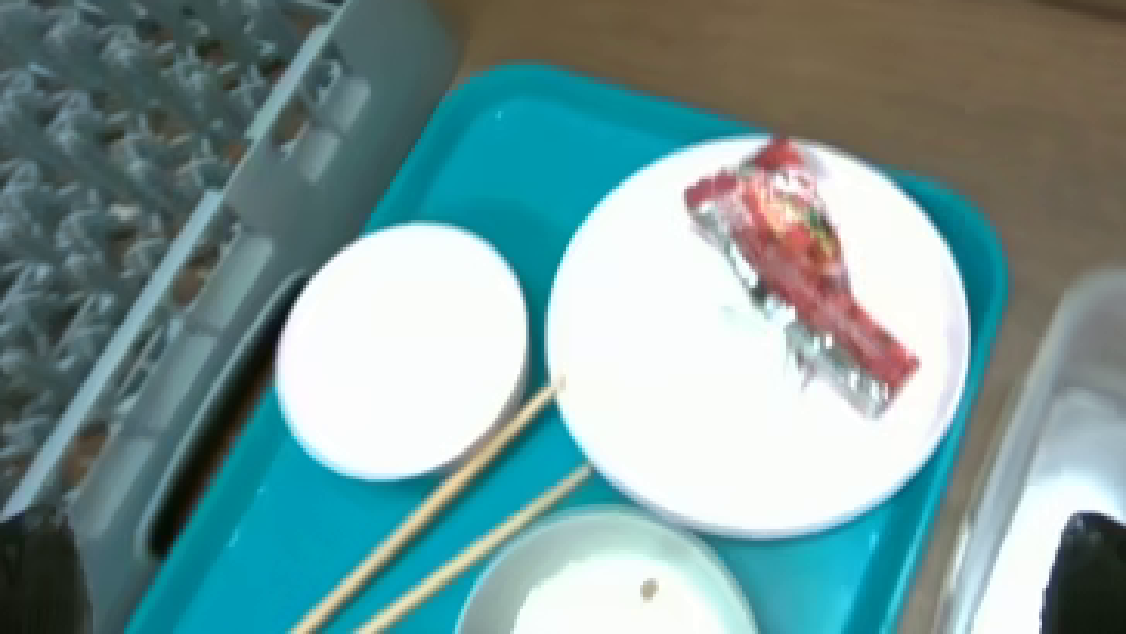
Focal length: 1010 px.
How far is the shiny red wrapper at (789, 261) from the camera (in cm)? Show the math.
True span ≈ 12.7 cm
Edge pixels: (736, 167), (875, 415)
Span in pixels = sqrt((875 - 736)^2 + (415 - 167)^2) = 284 px
Distance from the camera = focal length * true span / span in pixels = 1010 * 12.7 / 284 = 45.2 cm
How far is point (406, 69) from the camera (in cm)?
53.8
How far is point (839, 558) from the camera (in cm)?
41.4
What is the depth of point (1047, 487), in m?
0.402
